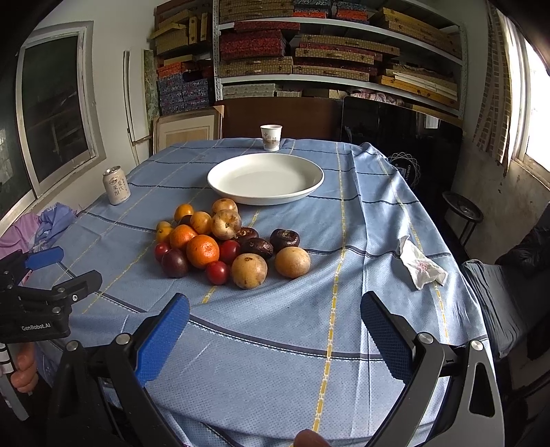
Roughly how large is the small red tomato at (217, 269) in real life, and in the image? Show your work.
Physical span ≈ 3.0 cm
Edges: (217, 261), (217, 285)
Span in the image = 285 − 261 = 24 px
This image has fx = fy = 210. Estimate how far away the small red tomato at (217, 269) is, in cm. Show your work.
Distance = focal length × physical span / span in the image = 210 × 3.0 / 24 = 26.2 cm
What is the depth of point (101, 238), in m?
0.329
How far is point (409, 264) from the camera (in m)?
0.264
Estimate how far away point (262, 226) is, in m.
0.355
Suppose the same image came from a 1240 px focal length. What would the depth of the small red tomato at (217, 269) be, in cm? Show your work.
Distance = focal length × physical span / span in the image = 1240 × 3.0 / 24 = 155.0 cm
